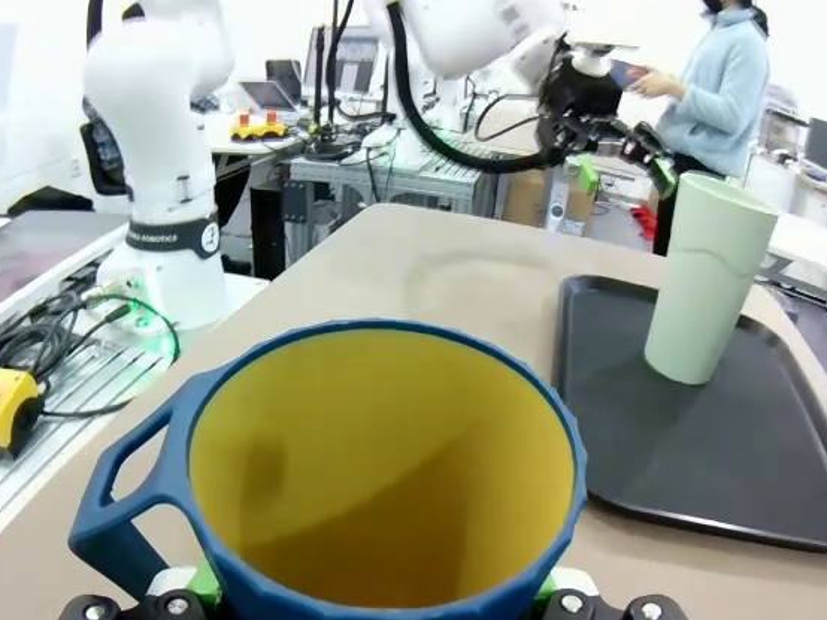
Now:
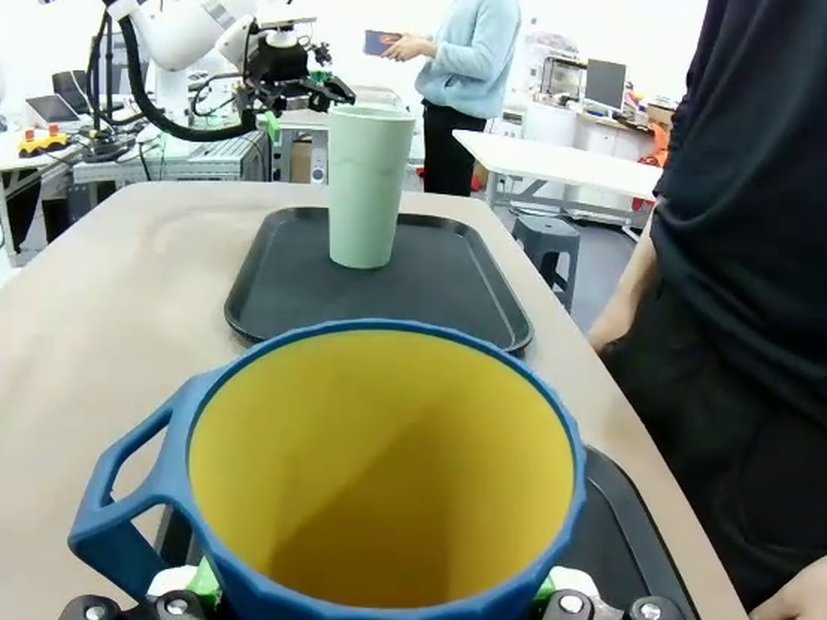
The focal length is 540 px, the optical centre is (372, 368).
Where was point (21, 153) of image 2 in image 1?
[234, 137]
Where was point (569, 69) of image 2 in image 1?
[787, 124]
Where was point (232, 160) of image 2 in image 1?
[465, 182]
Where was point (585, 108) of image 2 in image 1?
[804, 170]
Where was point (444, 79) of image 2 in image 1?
[688, 126]
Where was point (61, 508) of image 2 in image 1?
out of view
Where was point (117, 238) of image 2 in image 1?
[372, 276]
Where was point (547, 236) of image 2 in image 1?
hidden
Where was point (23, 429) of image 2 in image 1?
hidden
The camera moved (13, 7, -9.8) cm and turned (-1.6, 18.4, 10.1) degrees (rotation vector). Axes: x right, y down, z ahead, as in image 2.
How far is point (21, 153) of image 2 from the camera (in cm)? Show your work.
In image 1: (234, 137)
Lens distortion: too large to triangulate
Depth: about 152.1 cm
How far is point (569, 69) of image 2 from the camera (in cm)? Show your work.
In image 1: (787, 124)
Lens distortion: too large to triangulate
Depth: about 407.5 cm
